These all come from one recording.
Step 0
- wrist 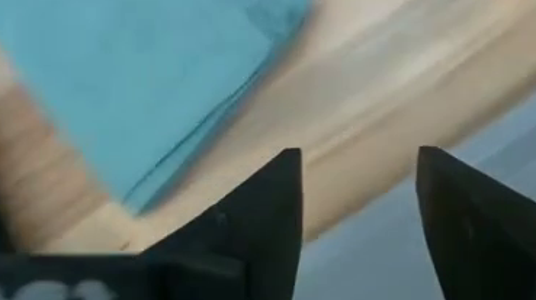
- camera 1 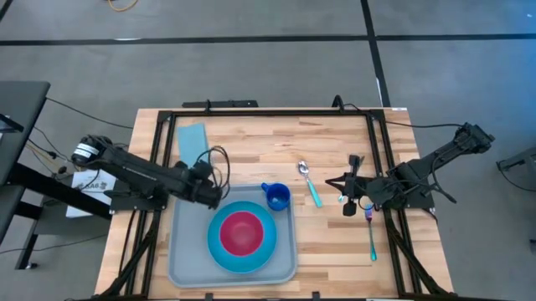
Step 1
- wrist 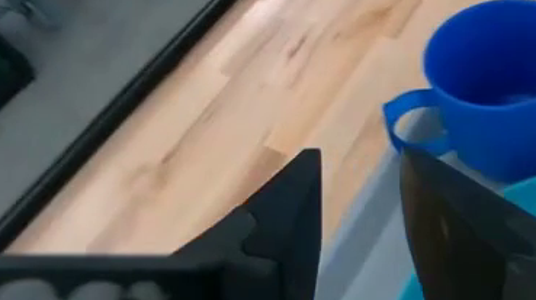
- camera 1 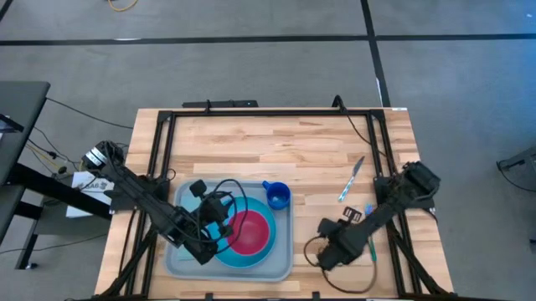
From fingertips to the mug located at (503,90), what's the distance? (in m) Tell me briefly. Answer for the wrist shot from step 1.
From the end effector fingertips to the mug located at (503,90) it is 0.251 meters.
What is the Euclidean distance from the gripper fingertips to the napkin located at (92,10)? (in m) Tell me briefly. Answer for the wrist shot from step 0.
The distance from the fingertips to the napkin located at (92,10) is 0.173 meters.
